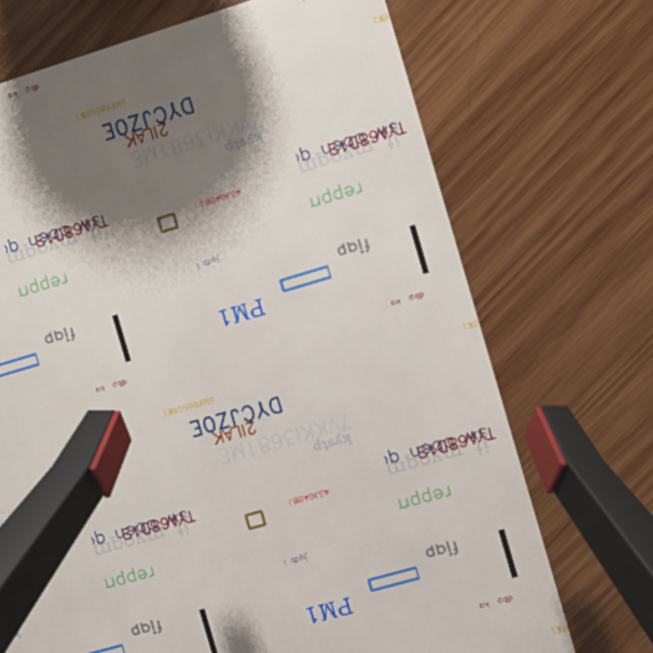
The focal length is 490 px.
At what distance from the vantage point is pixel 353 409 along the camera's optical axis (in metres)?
0.18

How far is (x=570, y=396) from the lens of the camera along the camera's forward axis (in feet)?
0.58

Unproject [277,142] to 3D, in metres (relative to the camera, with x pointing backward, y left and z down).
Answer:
(-0.180, 0.018, -0.067)

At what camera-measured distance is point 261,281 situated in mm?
181

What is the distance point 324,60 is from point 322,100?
0.01 m

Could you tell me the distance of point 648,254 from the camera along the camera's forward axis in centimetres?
17.4

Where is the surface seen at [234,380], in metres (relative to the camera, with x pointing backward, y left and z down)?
(-0.182, 0.034, 0.020)

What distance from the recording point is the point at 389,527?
18.0 centimetres

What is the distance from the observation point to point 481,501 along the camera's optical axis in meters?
0.18

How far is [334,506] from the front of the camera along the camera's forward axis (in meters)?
0.18

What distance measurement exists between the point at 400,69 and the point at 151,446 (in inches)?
6.53

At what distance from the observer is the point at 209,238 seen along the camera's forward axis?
18.2 cm

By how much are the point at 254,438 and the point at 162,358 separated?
45 millimetres

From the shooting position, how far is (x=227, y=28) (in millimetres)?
180

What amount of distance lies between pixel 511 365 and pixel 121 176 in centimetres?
15.9

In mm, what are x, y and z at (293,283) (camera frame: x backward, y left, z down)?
(-180, 12, -16)

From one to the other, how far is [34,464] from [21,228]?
0.09 metres

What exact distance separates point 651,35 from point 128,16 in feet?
0.62
